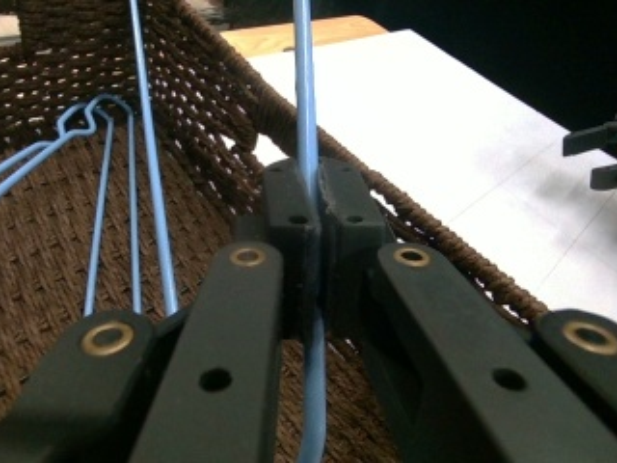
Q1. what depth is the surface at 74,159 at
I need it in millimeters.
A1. 300

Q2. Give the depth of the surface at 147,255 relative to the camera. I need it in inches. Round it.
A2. 11

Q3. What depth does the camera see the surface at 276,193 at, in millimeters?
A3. 99

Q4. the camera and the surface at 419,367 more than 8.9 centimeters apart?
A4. No.

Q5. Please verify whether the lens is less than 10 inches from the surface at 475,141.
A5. No.

